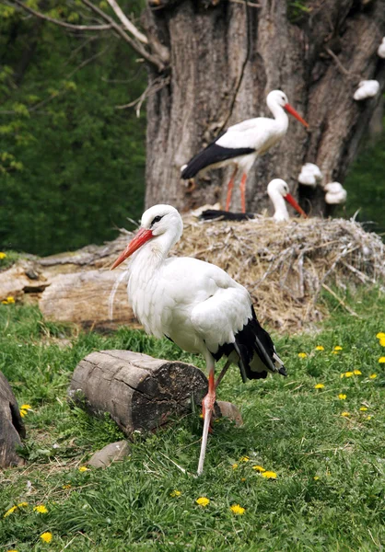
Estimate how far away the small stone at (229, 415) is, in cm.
930.5
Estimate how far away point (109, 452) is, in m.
8.27
